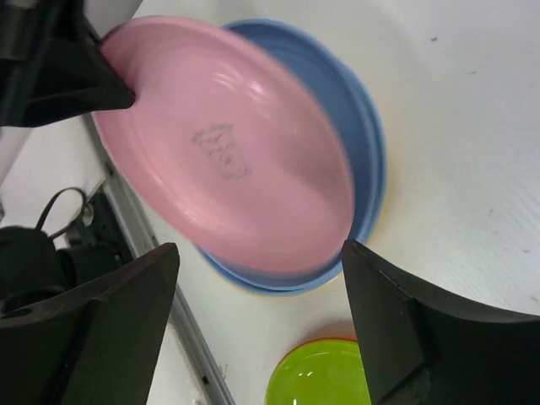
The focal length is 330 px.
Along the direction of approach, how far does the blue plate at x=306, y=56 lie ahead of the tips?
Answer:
15.5 centimeters
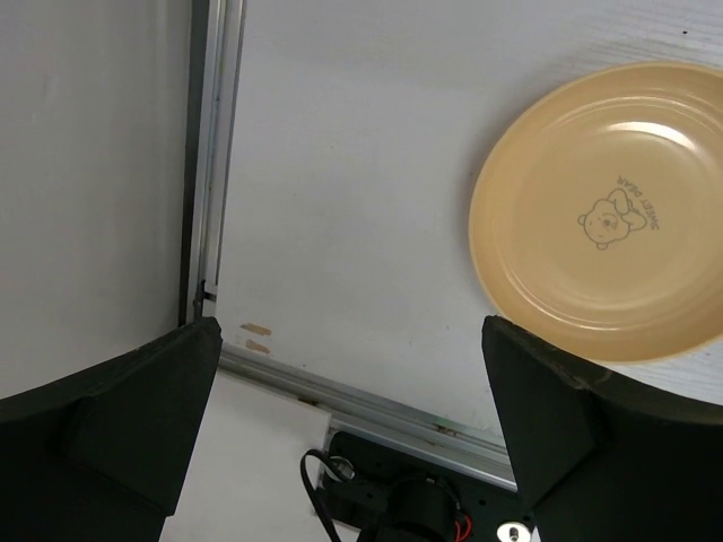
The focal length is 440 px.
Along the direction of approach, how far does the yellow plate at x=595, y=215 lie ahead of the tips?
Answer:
14.6 centimeters
